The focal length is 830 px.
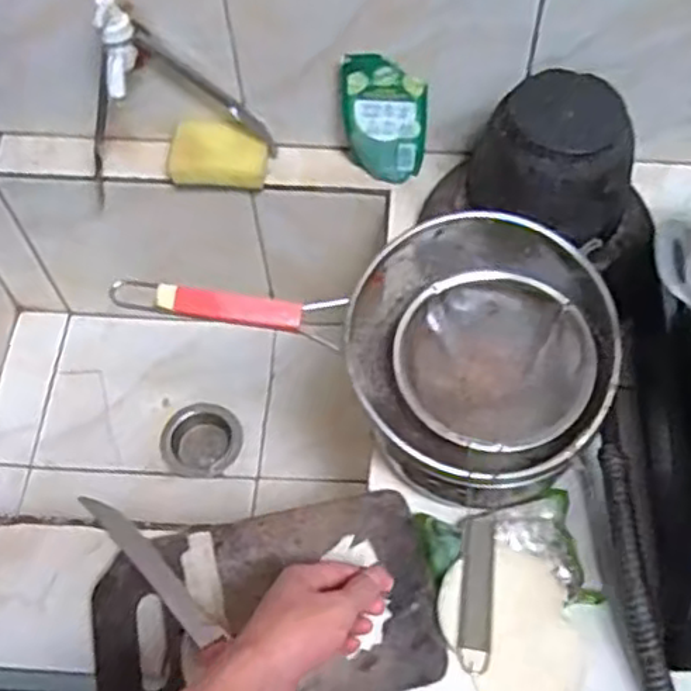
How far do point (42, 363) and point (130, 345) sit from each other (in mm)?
121

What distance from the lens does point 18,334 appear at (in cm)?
116.8

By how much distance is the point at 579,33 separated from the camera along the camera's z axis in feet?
2.688

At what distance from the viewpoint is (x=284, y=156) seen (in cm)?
97.2

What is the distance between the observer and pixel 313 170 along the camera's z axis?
0.982 meters

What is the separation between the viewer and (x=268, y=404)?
111.4 cm

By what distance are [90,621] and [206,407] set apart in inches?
18.04

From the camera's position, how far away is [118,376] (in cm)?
114.7

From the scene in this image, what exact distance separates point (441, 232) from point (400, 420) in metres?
0.164

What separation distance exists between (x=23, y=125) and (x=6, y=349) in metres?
0.315

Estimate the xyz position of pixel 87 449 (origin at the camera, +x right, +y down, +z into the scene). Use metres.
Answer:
(-0.341, 0.140, 1.103)

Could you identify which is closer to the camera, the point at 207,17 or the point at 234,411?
the point at 207,17

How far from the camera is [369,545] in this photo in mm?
705

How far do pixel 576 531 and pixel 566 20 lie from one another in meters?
0.485

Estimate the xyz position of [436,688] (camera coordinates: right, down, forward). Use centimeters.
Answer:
(7.4, 27.9, 64.9)

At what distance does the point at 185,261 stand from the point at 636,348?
58.2 centimetres

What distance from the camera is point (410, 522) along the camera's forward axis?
70.8 centimetres

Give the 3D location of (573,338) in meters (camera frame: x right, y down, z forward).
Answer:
(0.195, -0.005, 0.701)

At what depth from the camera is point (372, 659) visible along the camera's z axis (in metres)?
0.654

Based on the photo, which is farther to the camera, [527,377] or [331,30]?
[331,30]

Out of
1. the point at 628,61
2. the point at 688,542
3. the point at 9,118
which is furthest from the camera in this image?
the point at 9,118

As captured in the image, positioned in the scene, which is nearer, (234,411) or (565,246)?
(565,246)

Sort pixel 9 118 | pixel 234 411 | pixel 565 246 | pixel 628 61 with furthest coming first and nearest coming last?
pixel 234 411 → pixel 9 118 → pixel 628 61 → pixel 565 246
